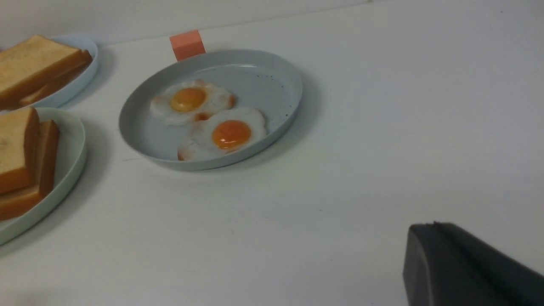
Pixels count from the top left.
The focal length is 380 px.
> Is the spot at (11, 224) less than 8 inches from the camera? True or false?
false
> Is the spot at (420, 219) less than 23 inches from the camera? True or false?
true
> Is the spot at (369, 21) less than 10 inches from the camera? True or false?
false
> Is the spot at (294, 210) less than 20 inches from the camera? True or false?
true
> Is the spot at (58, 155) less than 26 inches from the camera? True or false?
true
